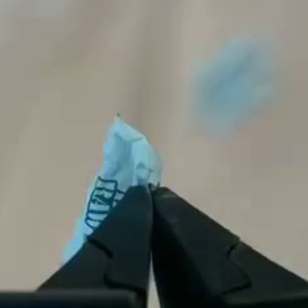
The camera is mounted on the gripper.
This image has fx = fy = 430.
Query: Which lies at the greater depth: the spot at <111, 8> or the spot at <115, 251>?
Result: spot at <111, 8>
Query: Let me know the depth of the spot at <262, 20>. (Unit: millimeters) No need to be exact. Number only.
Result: 311
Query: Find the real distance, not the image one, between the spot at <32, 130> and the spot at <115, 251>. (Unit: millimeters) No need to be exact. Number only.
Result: 219
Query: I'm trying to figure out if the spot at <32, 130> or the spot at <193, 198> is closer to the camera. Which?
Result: spot at <193, 198>
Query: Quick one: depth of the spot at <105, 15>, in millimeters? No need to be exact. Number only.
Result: 339
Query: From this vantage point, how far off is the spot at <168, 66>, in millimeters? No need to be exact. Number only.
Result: 295
